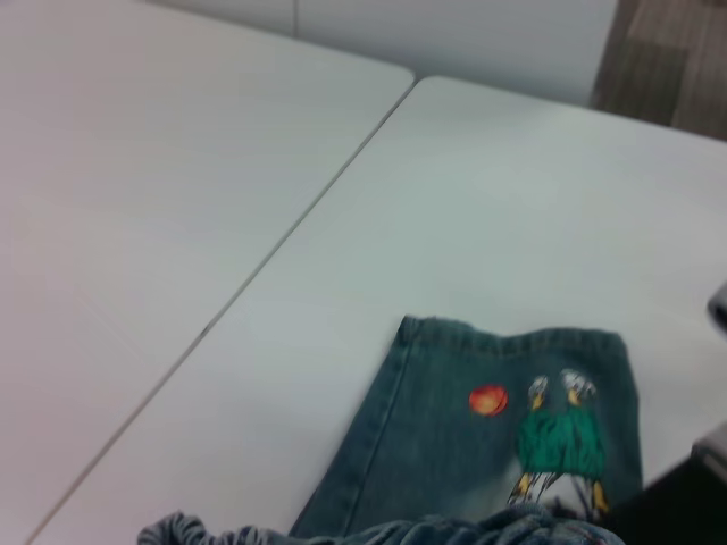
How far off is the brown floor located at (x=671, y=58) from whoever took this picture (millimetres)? 2272
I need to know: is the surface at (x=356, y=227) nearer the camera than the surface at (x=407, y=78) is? Yes.
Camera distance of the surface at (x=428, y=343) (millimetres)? 528
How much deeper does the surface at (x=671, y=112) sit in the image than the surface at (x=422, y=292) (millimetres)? 1461
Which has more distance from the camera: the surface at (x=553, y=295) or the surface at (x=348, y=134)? surface at (x=348, y=134)
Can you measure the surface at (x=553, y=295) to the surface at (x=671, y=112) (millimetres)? 1718
